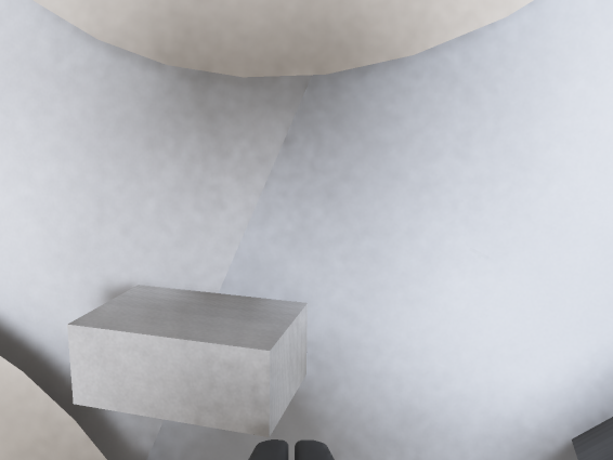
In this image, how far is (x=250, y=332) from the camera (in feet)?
0.41

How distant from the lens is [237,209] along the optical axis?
14.4cm

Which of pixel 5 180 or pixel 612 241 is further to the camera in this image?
pixel 5 180

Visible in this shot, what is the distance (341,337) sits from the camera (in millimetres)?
144

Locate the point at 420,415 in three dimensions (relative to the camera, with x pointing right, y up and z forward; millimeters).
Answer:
(27, -44, 142)

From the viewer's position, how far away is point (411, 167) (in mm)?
131

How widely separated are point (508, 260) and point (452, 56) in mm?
45

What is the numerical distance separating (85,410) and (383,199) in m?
0.11

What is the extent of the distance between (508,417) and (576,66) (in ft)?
0.26

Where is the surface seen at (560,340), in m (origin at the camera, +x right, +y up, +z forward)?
(0.055, -0.024, 0.131)

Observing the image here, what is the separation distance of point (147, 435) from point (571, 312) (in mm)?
115

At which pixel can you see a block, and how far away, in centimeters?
(191,357), 12.1 centimeters

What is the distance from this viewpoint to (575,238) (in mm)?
126

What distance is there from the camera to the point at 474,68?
0.12 metres

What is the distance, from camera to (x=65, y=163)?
154 mm

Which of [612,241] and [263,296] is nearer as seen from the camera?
[612,241]

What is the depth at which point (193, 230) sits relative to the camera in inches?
5.84
